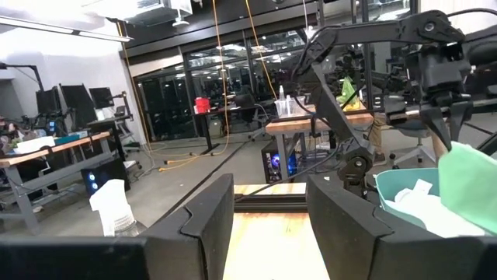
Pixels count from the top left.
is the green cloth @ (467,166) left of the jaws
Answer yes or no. no
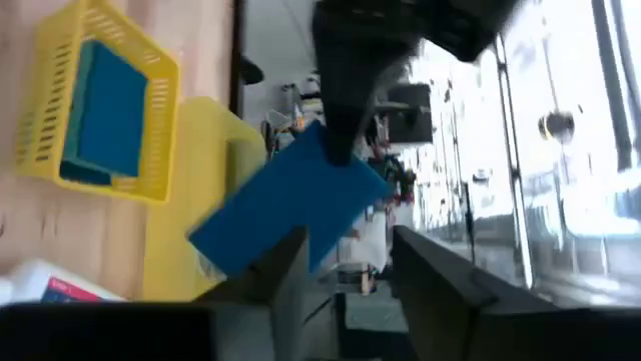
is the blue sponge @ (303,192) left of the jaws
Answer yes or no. yes
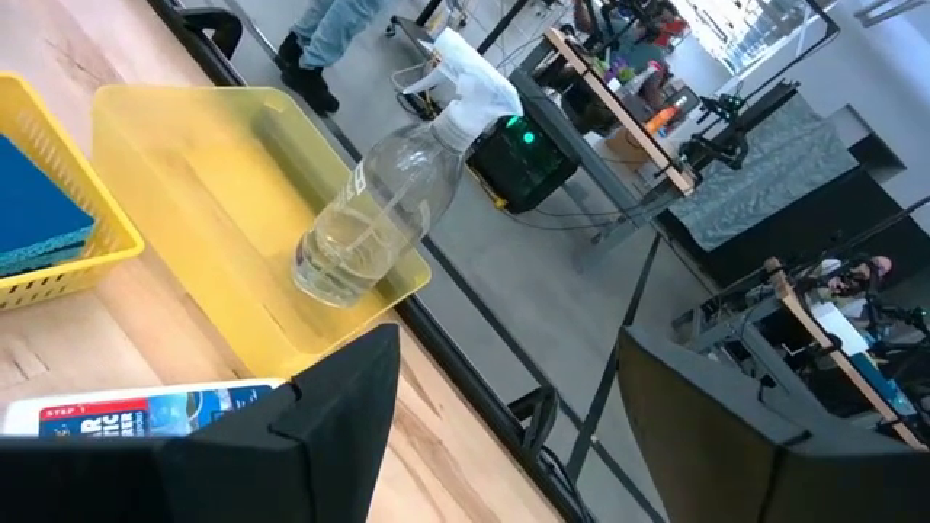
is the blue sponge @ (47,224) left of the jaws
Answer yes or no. yes
